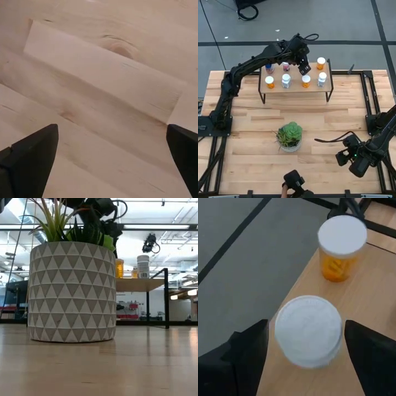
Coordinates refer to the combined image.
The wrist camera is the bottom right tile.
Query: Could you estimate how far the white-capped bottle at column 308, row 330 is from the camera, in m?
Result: 0.109 m
